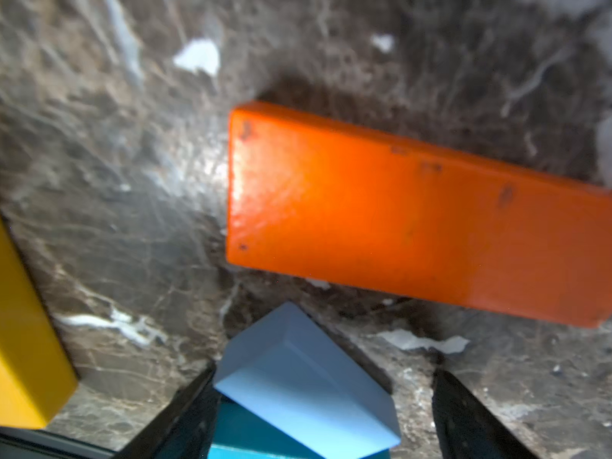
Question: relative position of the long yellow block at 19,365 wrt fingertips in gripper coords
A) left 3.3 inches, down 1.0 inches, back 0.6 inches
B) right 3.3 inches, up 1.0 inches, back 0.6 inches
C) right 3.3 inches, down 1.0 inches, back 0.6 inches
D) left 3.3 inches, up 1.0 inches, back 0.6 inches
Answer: D) left 3.3 inches, up 1.0 inches, back 0.6 inches

